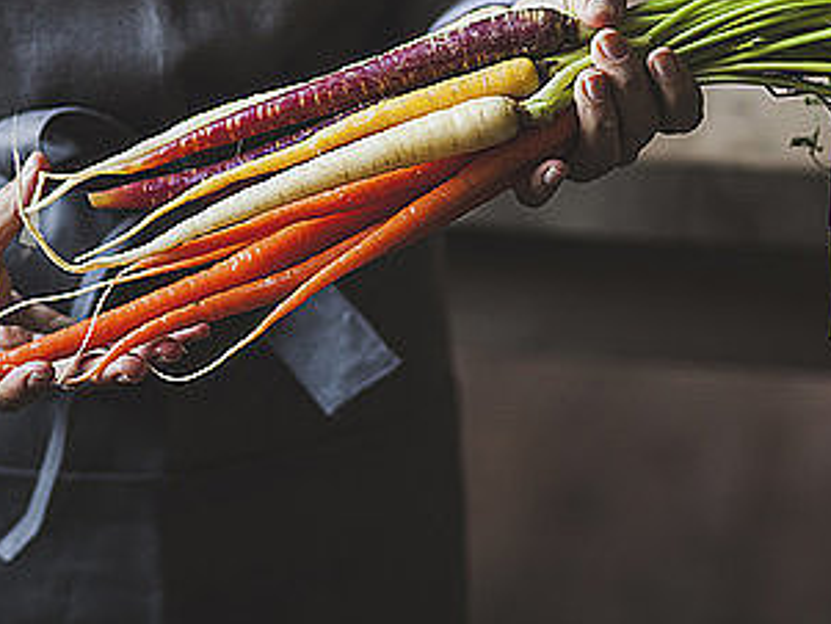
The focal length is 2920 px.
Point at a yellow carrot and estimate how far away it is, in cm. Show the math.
Pixel: (338, 133)
Opposite edges: (100, 205), (531, 67)
Apparent span = √((531 - 100)² + (205 - 67)²) = 453 px
Actual span ≈ 16.9 cm
Distance from the camera = focal length · actual span / apparent span = 2920 · 16.9 / 453 = 108.9 cm
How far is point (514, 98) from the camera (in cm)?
109.0
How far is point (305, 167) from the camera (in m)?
1.09
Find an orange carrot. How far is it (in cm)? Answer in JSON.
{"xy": [139, 307], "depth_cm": 110.0}
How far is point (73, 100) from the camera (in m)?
1.16
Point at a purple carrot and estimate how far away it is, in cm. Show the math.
Pixel: (376, 81)
Opposite edges: (122, 169), (575, 20)
Apparent span = √((575 - 122)² + (169 - 20)²) = 477 px
Actual span ≈ 18.0 cm
Distance from the camera = focal length · actual span / apparent span = 2920 · 18.0 / 477 = 110.2 cm
